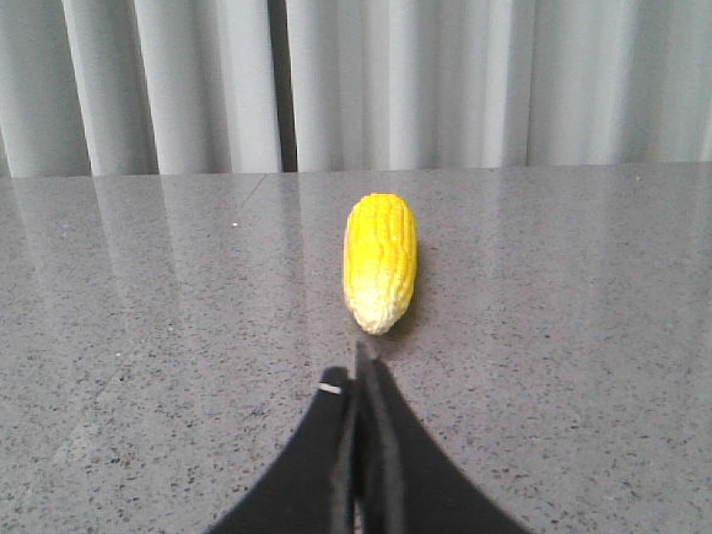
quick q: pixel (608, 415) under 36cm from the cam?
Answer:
yes
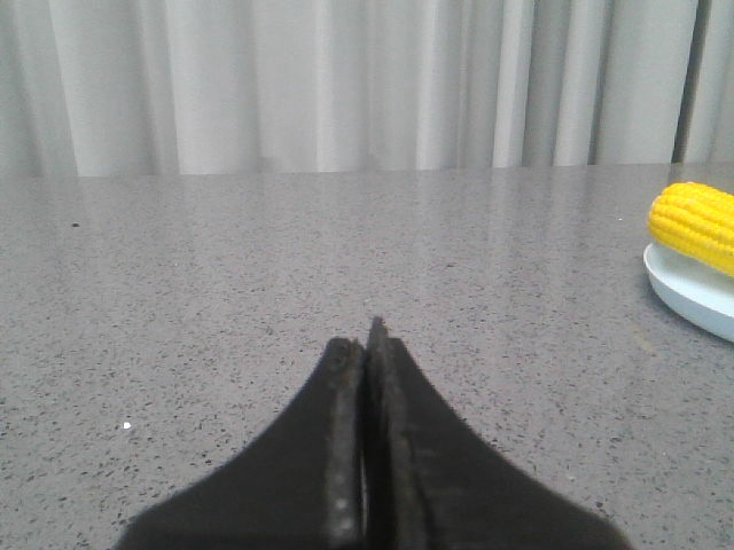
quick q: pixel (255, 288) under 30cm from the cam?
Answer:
no
